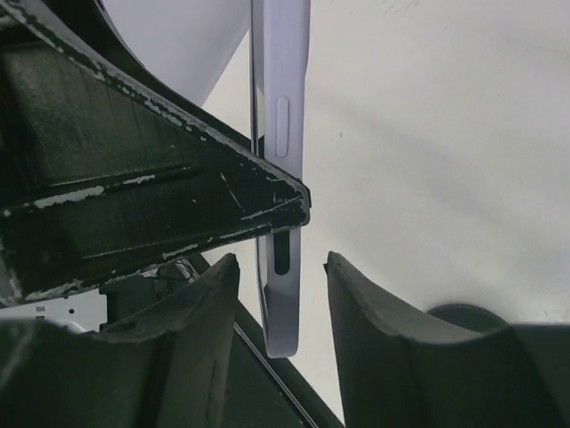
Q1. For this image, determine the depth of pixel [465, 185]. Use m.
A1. about 0.364 m

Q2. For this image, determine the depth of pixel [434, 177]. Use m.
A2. about 0.384 m

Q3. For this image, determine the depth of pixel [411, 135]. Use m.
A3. about 0.408 m

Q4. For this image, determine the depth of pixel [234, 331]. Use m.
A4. about 0.491 m

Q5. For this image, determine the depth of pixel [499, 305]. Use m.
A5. about 0.327 m

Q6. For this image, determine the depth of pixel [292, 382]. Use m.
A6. about 0.430 m

